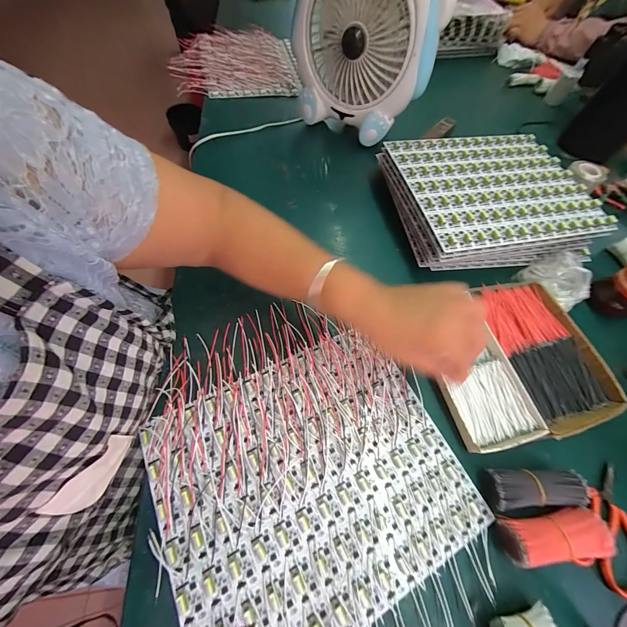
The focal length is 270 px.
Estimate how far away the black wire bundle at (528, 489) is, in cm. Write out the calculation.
Endpoints: (481, 491), (589, 491)
True size ~ 10.8 cm
Size in the image = 589 - 481 = 108 px
Distance = focal length * true size / size in the image = 270 * 10.8 / 108 = 27.0 cm
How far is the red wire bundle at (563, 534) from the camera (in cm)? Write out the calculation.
Endpoints: (502, 547), (610, 532)
True size ~ 10.2 cm
Size in the image = sqrt((610 - 502)**2 + (547 - 532)**2) = 109 px
Distance = focal length * true size / size in the image = 270 * 10.2 / 109 = 25.3 cm
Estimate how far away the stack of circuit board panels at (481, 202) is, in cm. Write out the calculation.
Endpoints: (403, 228), (614, 216)
True size ~ 35.4 cm
Size in the image = sqrt((614 - 403)**2 + (228 - 216)**2) = 211 px
Distance = focal length * true size / size in the image = 270 * 35.4 / 211 = 45.3 cm
